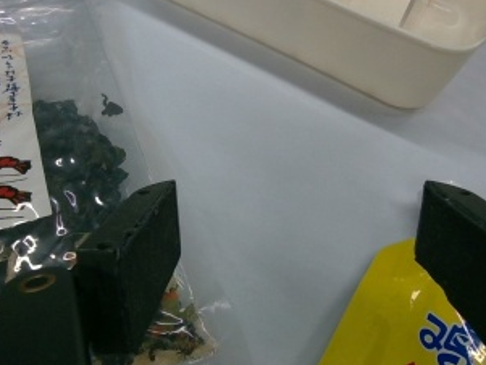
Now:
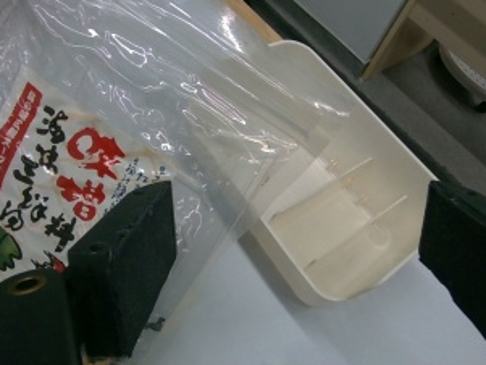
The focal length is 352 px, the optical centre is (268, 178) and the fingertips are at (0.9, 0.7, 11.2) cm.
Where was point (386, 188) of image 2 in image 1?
out of view
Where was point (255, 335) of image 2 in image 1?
[360, 170]
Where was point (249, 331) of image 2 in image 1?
[349, 169]
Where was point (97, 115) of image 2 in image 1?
out of view
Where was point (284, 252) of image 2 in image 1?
[359, 14]
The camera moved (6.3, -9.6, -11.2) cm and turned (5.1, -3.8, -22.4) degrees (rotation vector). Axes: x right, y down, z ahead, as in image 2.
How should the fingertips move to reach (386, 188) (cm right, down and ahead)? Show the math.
Same point in image 1: out of view, so can't triangulate
Depth by eye ≈ 34.5 cm
Right of the camera = (x − centre x) × depth / focal length = (386 − 268) × 34.5 / 352 = 11.6 cm
Down from the camera = (y − centre y) × depth / focal length = (188 − 178) × 34.5 / 352 = 1.0 cm
From the fingertips = (right, down, depth) − fingertips = (11.6, 1.0, 34.5) − (0.9, 0.7, 11.2) = (10.7, 0.3, 23.3) cm
Between the fingers? no
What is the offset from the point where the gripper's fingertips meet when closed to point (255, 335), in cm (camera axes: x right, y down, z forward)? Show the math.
Same point in image 1: (360, 170)
Lens distortion: small
Without the rotation = (360, 170) rotated by (-5.1, 3.8, 22.4) degrees = (375, 242)
Disparity in x = 375 − 255 = 120 px
Pixels from centre = 375 − 268 = 107 px
Depth = (focal length × move right − pixels from centre × move ahead) / disparity = (352 × 6.3 − 107 × (-11.2)) / 120 = (2217.6 − (-1198.4)) / 120 = 3416 / 120 = 28.5 cm
Right of the camera = (x − centre x) × depth / focal length = (255 − 268) × 28.5 / 352 = -1.1 cm
Down from the camera = (y − centre y) × depth / focal length = (335 − 178) × 28.5 / 352 = 12.7 cm
From the fingertips = (right, down, depth) − fingertips = (-1.1, 12.7, 28.5) − (0.9, 0.7, 11.2) = (-2.0, 12.0, 17.3) cm
Between the fingers? no
